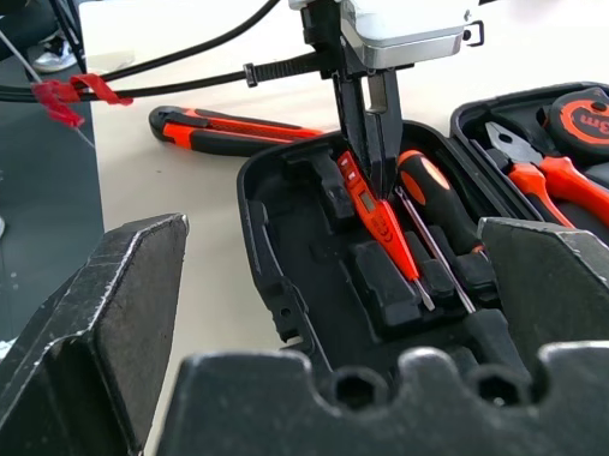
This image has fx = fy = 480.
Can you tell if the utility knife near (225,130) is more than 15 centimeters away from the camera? Yes
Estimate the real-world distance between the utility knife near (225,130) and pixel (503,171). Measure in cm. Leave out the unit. 18.9
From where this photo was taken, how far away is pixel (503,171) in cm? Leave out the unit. 29.2
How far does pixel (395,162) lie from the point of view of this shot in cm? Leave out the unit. 26.3
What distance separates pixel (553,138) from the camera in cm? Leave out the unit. 31.2
